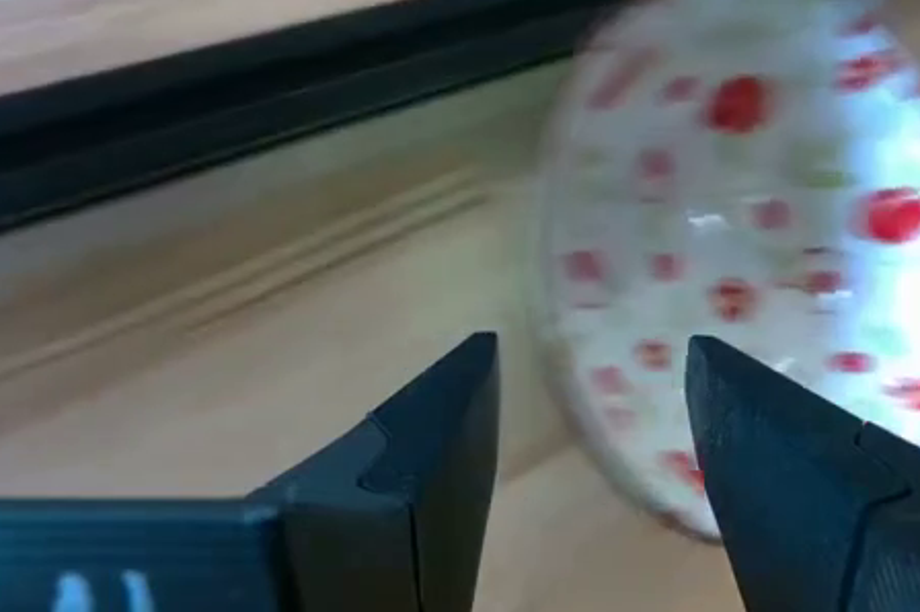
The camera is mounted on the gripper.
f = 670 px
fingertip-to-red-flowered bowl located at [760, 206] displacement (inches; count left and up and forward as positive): (-1.9, 0.2, 3.1)
